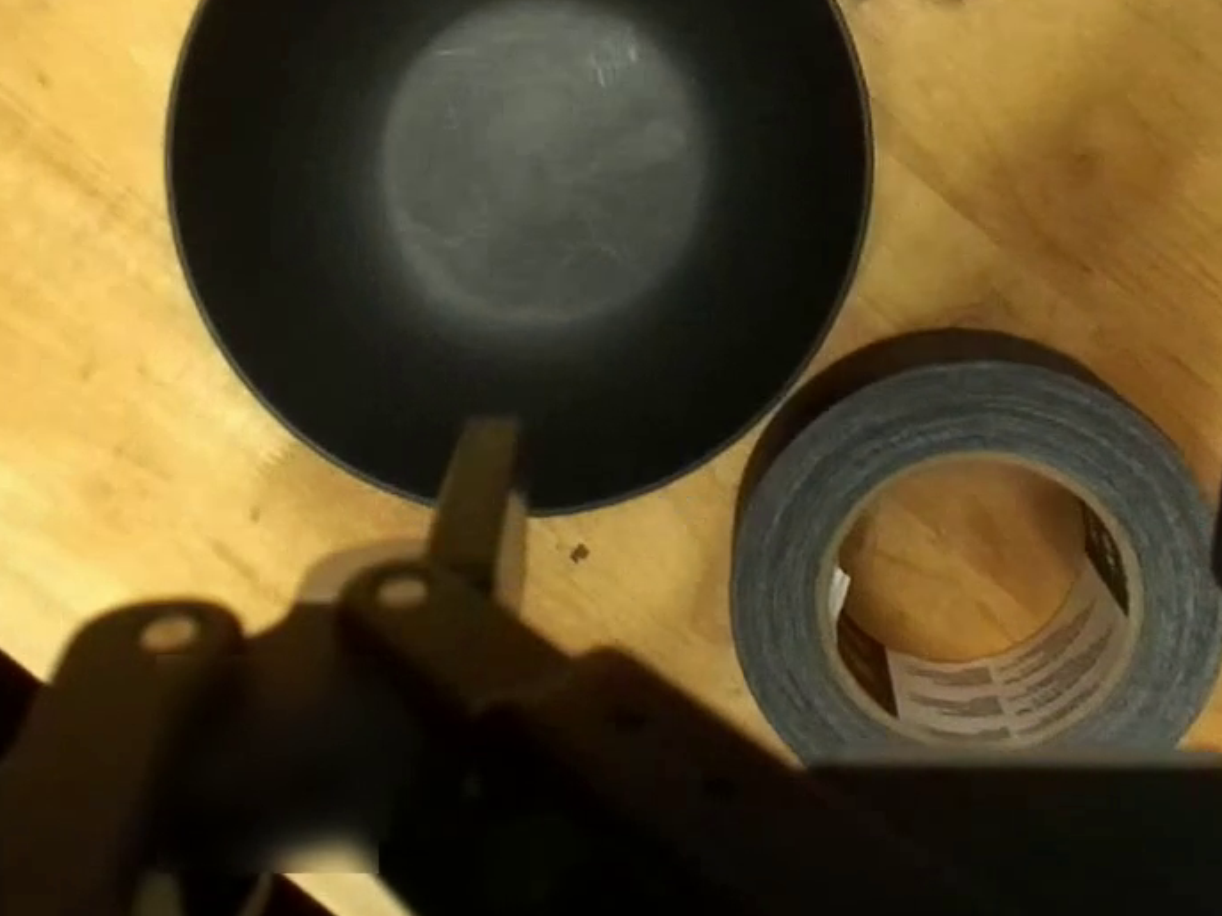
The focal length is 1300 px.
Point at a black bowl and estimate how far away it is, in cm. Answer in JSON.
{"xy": [523, 164], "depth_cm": 37.6}
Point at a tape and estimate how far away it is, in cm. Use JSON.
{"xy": [941, 395], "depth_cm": 33.1}
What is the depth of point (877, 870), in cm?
7.5
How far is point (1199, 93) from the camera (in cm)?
35.8
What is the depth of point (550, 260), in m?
0.379
